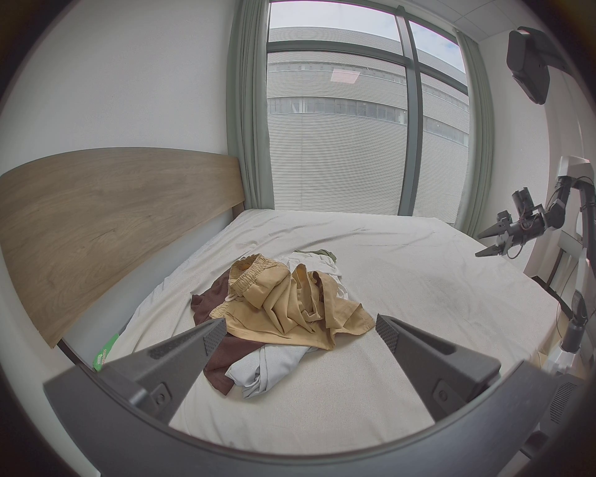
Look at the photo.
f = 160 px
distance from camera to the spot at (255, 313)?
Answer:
roughly 1.1 feet
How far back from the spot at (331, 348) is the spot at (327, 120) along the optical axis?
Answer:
roughly 3.0 feet
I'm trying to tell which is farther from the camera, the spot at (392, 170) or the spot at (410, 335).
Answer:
the spot at (392, 170)
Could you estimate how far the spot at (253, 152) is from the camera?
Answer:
roughly 4.0 feet
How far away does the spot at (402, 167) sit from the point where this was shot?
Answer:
roughly 4.5 feet
